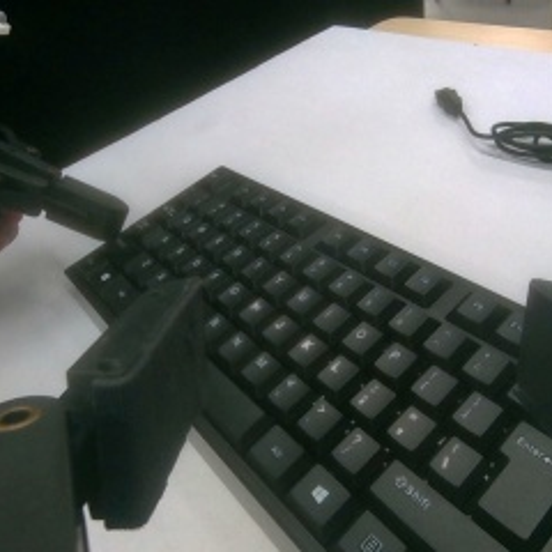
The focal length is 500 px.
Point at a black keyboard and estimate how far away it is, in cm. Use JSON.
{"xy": [362, 422], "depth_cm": 18.7}
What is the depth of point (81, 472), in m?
0.067
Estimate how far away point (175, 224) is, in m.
0.310
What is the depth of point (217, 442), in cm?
20.1
